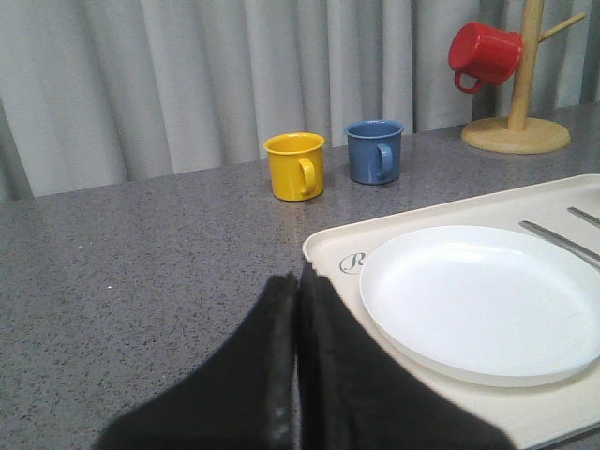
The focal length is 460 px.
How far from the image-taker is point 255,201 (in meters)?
0.594

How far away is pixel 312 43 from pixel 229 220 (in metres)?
0.324

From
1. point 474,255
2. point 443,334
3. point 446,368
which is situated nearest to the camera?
point 446,368

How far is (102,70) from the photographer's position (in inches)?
25.01

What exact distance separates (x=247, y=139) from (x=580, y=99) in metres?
0.619

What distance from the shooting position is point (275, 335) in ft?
0.287

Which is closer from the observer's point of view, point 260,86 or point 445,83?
point 260,86

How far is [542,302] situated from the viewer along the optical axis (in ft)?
1.187

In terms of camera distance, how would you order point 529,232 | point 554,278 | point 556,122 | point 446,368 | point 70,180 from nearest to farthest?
point 446,368
point 554,278
point 529,232
point 70,180
point 556,122

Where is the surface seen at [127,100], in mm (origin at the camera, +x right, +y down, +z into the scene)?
(-247, -147, 658)

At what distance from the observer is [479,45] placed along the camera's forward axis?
62.7 cm

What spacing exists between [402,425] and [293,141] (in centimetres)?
56.9

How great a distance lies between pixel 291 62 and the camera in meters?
0.700

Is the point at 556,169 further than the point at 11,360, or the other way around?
the point at 556,169

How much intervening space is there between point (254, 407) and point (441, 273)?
0.373 metres

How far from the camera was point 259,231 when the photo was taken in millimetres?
520

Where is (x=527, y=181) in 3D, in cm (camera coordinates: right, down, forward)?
(28.3, -2.8, 57.9)

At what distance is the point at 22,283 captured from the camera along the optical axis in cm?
46.0

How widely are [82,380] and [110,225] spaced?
26.3 centimetres

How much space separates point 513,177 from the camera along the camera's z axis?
59.1 cm

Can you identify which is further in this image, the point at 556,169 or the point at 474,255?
the point at 556,169

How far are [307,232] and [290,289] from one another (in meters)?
0.398

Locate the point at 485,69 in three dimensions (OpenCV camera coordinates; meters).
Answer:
(0.255, -0.186, 0.642)
